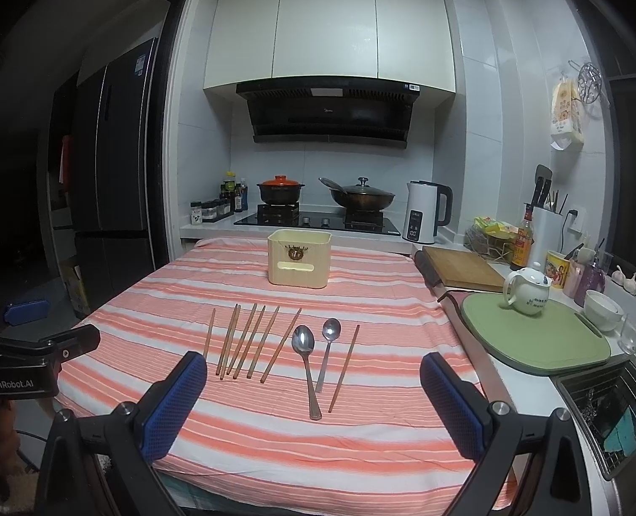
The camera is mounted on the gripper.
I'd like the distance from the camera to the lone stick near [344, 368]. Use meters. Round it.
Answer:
Approximately 0.39 meters.
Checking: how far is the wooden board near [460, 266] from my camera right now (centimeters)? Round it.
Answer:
Somewhere near 67 centimeters.
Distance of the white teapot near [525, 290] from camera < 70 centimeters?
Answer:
Yes.
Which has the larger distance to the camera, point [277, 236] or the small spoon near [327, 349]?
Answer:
Looks like point [277, 236].
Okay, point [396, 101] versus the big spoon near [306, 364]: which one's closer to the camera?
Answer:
Should be the big spoon near [306, 364].
